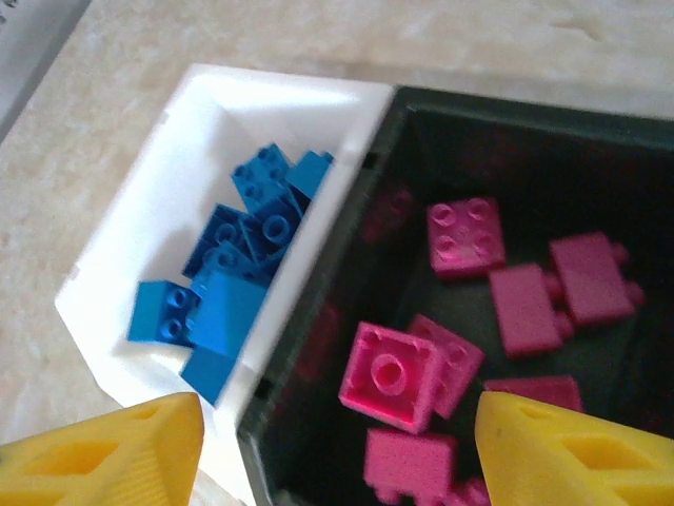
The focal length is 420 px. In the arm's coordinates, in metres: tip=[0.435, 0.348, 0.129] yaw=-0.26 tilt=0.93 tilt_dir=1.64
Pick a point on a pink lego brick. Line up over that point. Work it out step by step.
Pink lego brick: pixel (464, 227)
Spot straight below the gripper: (412, 422)
Gap right in the image ≈ 0.027 m
Gap up in the image ≈ 0.083 m
Image right, in the arm's axes = (cos(yaw), sin(yaw)) = (cos(-0.26), sin(-0.26)) = (0.966, -0.257)
Image up, in the arm's axes = (-sin(yaw), cos(yaw)) = (0.257, 0.966)
Move = gap right × image right + gap up × image up = 0.027 × (0.966, -0.257) + 0.083 × (0.257, 0.966) = (0.047, 0.073) m
Goal = tip + move = (0.435, 0.348) + (0.047, 0.073) = (0.482, 0.421) m
Length of the move = √(0.047² + 0.073²) = 0.087 m
Lined up before the move (within 0.02 m)? 0.087 ≥ 0.02, so no
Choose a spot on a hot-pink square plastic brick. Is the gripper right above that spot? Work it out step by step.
Hot-pink square plastic brick: pixel (394, 366)
Spot straight below the gripper: (412, 422)
Gap right in the image ≈ -0.005 m
Gap up in the image ≈ 0.020 m
Image right, in the arm's axes = (cos(yaw), sin(yaw)) = (cos(-0.26), sin(-0.26)) = (0.966, -0.257)
Image up, in the arm's axes = (-sin(yaw), cos(yaw)) = (0.257, 0.966)
Move = gap right × image right + gap up × image up = -0.005 × (0.966, -0.257) + 0.020 × (0.257, 0.966) = (0.000, 0.021) m
Goal = tip + move = (0.435, 0.348) + (0.000, 0.021) = (0.435, 0.369) m
Length of the move = √(0.000² + 0.021²) = 0.021 m
Lined up (within 0.02 m)? 0.021 ≥ 0.02, so no
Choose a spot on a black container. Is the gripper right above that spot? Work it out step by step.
Black container: pixel (565, 171)
Spot straight below the gripper: (412, 422)
Gap right in the image ≈ 0.065 m
Gap up in the image ≈ 0.082 m
Image right, in the arm's axes = (cos(yaw), sin(yaw)) = (cos(-0.26), sin(-0.26)) = (0.966, -0.257)
Image up, in the arm's axes = (-sin(yaw), cos(yaw)) = (0.257, 0.966)
Move = gap right × image right + gap up × image up = 0.065 × (0.966, -0.257) + 0.082 × (0.257, 0.966) = (0.084, 0.063) m
Goal = tip + move = (0.435, 0.348) + (0.084, 0.063) = (0.519, 0.411) m
Length of the move = √(0.084² + 0.063²) = 0.105 m
Lined up (within 0.02 m)? 0.105 ≥ 0.02, so no
